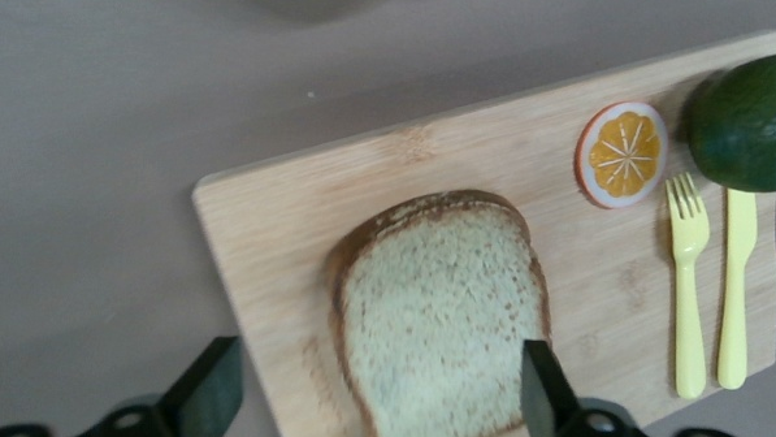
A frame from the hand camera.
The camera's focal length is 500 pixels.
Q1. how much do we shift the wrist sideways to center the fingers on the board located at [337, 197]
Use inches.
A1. left 1

